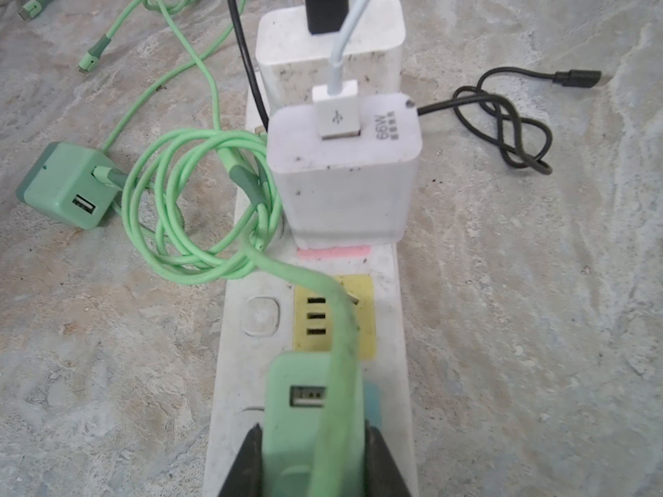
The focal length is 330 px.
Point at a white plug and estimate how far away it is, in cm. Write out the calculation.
Location: (338, 109)
Edge pixels: (315, 113), (359, 107)
Size in pixels = √((359 - 315)² + (113 - 107)²) = 44 px
True size ≈ 1.5 cm
Distance from the camera = focal length × true size / size in pixels = 330 × 1.5 / 44 = 11.2 cm
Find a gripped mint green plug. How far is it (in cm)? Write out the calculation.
Location: (63, 189)
Edge pixels: (35, 162), (111, 203)
Size in pixels = √((111 - 35)² + (203 - 162)²) = 86 px
True size ≈ 4.9 cm
Distance from the camera = focal length × true size / size in pixels = 330 × 4.9 / 86 = 18.8 cm
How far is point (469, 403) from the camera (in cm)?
14.7
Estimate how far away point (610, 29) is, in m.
0.219
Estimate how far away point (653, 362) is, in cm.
14.6
